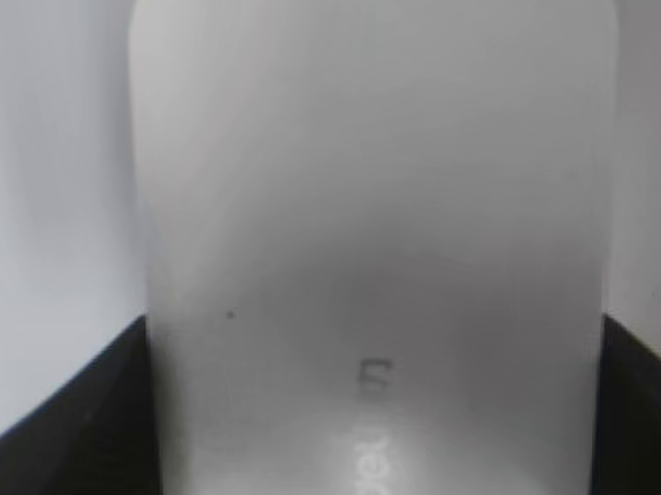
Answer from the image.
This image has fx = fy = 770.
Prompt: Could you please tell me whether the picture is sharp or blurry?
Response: The picture is quite blurry.

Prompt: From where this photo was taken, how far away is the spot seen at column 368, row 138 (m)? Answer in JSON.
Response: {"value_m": 0.097}

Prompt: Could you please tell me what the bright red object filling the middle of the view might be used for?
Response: The object filling the middle of the view is grey rather than bright red, and its use isn't clear from the photo.

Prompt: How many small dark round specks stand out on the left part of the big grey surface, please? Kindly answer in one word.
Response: One

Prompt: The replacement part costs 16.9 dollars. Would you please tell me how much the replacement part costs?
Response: The replacement part costs 16.9 dollars.

